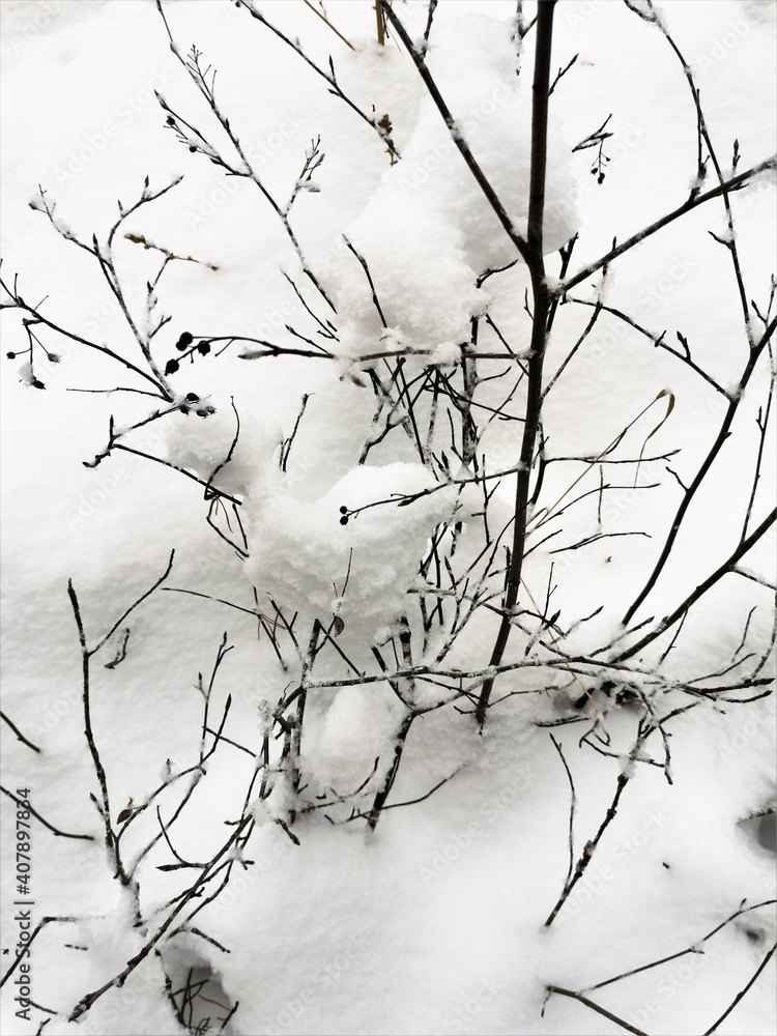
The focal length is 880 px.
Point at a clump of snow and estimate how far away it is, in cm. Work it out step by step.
Location: (447, 198)
Edges: (375, 350), (509, 24)
Apparent size = √((509 - 375)² + (350 - 24)²) = 352 px
Physical size ≈ 26.0 cm
Distance = focal length × physical size / apparent size = 880 × 26.0 / 352 = 65.0 cm
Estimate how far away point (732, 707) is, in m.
0.932
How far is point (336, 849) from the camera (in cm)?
88.1
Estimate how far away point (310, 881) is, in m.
0.868
